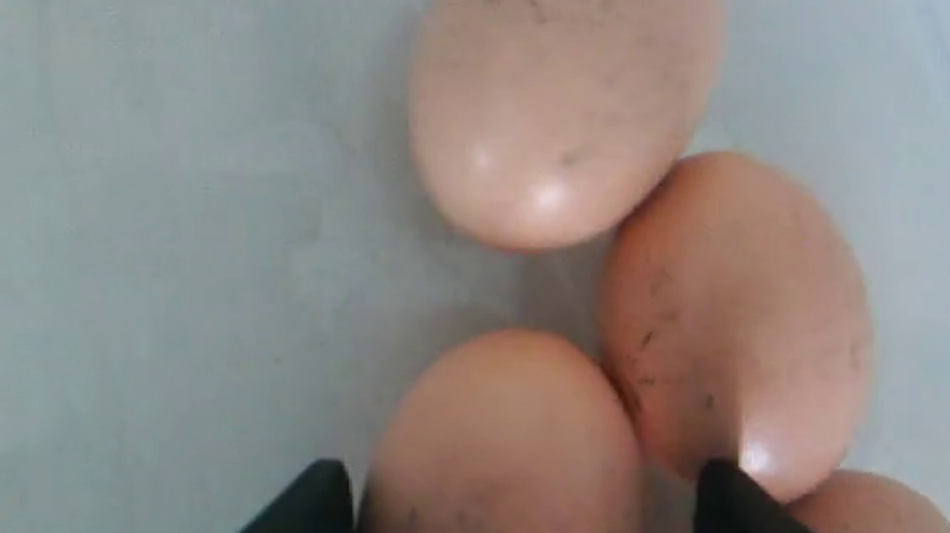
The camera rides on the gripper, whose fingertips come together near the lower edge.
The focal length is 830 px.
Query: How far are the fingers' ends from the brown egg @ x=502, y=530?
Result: ~0.019 m
